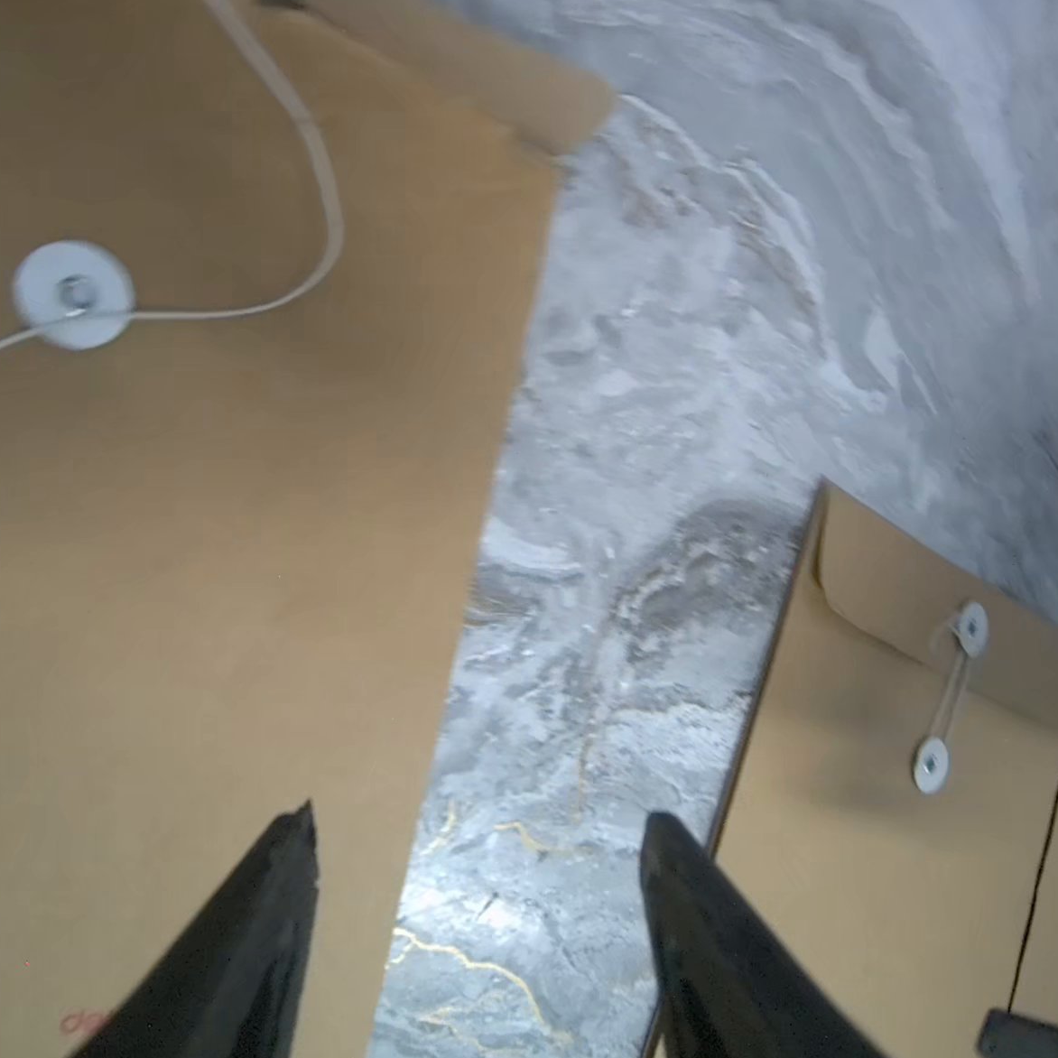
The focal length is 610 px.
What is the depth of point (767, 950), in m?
0.067
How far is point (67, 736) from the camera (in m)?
0.156
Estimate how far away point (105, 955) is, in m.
0.162
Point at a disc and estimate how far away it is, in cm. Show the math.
Position in the image: (73, 294)
Edges: (41, 334), (109, 252)
Span in pixels = √((109 - 41)² + (334 - 252)²) = 107 px
Actual span ≈ 2.5 cm
Depth = focal length × actual span / span in pixels = 610 × 2.5 / 107 = 14.3 cm
